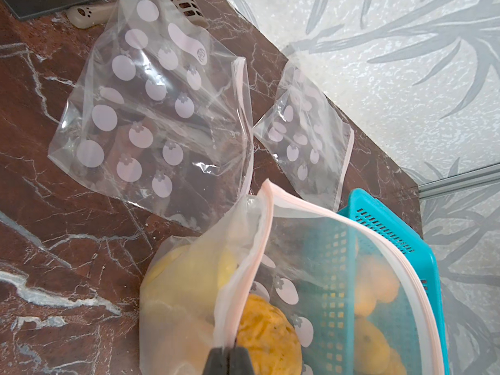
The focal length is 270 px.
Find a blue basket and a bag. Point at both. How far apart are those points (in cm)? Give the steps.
Blue basket: at (365, 209), depth ~ 39.2 cm
Bag: at (153, 139), depth ~ 30.7 cm
Difference in the image plane ~ 28.9 cm
Depth difference = 39.2 - 30.7 = 8.5 cm
Total distance = sqrt(difference in the image plane**2 + depth difference**2) = sqrt(28.9**2 + 8.5**2) = 30.1 cm
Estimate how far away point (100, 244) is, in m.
0.261
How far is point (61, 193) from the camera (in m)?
0.251
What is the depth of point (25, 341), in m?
0.214
